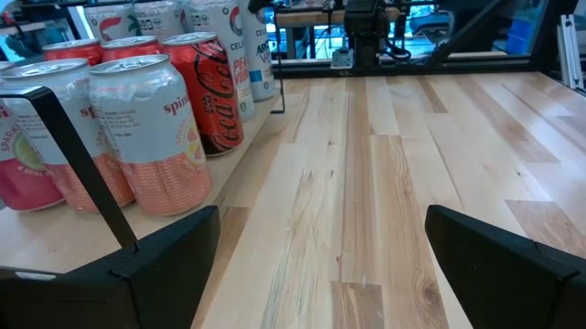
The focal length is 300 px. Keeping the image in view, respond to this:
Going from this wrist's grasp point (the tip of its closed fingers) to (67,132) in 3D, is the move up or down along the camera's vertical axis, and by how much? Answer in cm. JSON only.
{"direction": "up", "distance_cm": 3.7}

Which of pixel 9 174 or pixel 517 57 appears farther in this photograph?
pixel 517 57

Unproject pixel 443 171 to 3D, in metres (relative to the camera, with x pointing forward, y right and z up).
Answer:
(0.373, 0.187, -0.003)

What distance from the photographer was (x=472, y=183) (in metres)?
0.350

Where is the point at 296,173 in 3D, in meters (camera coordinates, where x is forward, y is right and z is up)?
(0.394, 0.001, -0.006)

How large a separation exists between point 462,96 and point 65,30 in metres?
3.379

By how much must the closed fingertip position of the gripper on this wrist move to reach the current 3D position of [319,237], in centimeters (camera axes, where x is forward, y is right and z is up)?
(18.8, 1.4, -5.0)

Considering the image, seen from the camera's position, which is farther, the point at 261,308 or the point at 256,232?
the point at 256,232

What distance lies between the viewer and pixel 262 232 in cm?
30.9

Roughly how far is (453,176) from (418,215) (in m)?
0.091

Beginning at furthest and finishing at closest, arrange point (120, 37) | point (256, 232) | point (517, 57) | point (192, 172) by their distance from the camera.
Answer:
point (517, 57), point (120, 37), point (256, 232), point (192, 172)

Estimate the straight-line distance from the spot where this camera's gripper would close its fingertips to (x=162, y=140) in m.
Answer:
0.166

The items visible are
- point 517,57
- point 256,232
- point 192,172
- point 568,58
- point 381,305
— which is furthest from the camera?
point 517,57

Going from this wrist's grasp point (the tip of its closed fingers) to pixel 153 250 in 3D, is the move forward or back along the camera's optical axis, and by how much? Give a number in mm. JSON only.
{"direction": "back", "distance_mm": 39}

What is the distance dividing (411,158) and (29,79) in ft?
1.310

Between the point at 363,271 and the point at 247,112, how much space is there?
0.271m

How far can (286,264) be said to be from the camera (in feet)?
0.895

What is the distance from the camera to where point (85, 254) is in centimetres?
23.4

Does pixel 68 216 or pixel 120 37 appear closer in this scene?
pixel 68 216

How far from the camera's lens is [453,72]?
68.2 centimetres

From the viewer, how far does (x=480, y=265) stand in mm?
80

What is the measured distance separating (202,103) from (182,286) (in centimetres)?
25.6

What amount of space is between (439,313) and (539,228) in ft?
0.492

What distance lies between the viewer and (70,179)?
245 millimetres

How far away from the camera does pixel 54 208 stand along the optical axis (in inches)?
11.11

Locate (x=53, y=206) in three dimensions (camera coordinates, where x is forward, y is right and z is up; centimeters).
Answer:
(28.4, -23.5, -3.7)

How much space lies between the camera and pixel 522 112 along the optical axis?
49.5 cm
